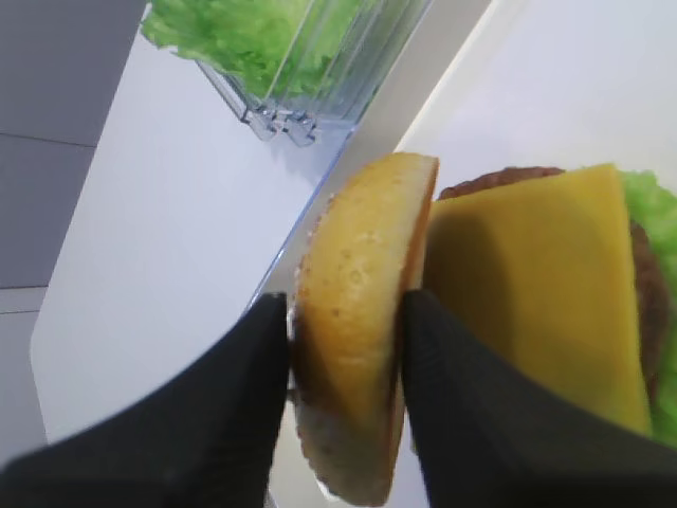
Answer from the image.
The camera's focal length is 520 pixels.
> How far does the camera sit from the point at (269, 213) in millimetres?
339 millimeters
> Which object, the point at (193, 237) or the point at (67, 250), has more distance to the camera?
the point at (67, 250)
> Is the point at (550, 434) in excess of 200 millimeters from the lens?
nope
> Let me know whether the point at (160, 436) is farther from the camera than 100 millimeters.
nope
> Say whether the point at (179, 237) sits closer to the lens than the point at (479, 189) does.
nope
